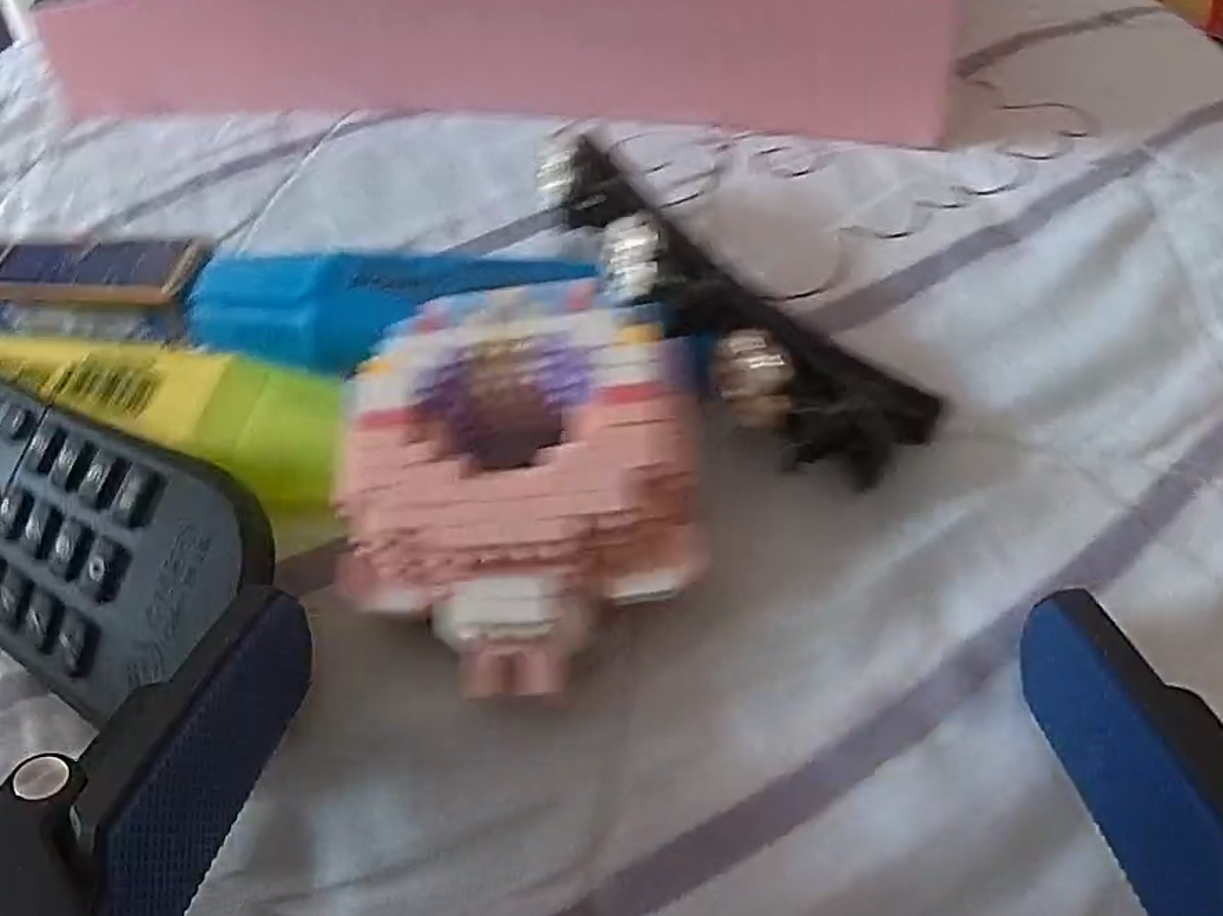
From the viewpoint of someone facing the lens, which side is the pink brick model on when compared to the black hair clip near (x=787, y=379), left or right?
right

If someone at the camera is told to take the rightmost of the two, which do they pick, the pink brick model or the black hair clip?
the black hair clip

